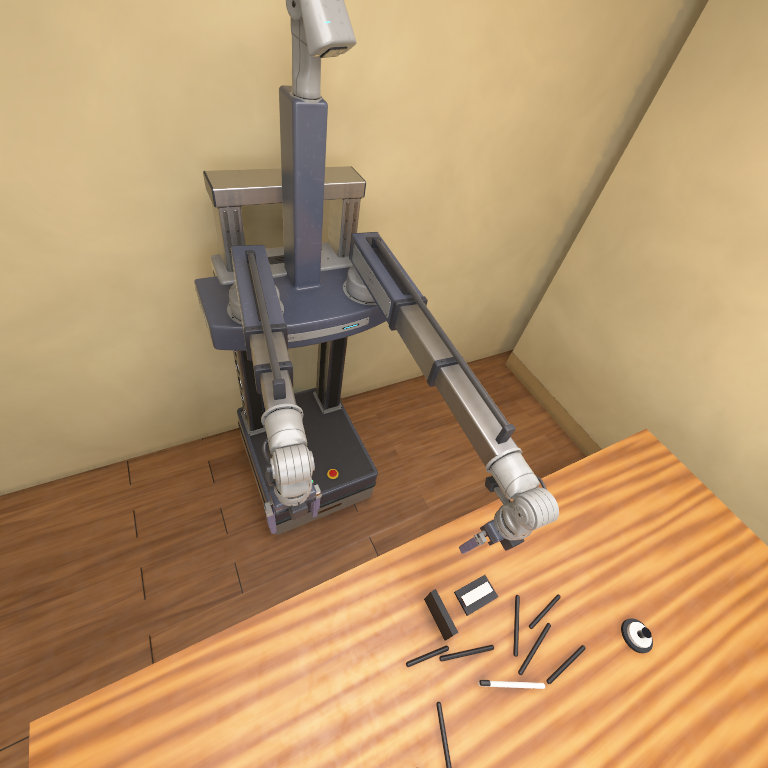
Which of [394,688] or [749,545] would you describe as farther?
[749,545]

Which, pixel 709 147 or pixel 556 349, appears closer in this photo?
pixel 709 147

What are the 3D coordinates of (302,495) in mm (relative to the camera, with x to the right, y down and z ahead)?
(-149, 204, 731)

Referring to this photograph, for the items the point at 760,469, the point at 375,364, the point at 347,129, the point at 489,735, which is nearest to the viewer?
the point at 489,735

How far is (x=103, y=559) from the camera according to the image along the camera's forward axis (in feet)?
5.25

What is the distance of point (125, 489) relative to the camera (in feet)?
5.89

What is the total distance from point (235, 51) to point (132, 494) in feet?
5.63

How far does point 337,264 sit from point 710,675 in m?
1.50

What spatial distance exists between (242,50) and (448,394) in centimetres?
100.1

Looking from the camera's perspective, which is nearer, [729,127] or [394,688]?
[394,688]

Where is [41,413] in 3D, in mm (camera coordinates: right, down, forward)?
(-1284, 111, 1495)

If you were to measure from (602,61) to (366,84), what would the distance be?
3.184ft

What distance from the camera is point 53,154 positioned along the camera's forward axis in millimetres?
981

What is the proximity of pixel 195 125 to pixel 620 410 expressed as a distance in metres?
2.17

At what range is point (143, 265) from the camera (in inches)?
50.07

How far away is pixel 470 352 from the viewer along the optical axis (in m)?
2.62

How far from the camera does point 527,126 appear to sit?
1546mm

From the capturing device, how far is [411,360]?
7.781 feet

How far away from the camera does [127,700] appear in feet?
2.62

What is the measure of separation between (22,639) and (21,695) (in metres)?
0.17

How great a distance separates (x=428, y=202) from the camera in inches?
62.81

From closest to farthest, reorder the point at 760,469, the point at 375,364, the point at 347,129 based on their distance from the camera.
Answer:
1. the point at 347,129
2. the point at 760,469
3. the point at 375,364

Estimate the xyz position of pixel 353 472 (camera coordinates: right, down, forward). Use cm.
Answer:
(-13.3, 38.6, 173.9)
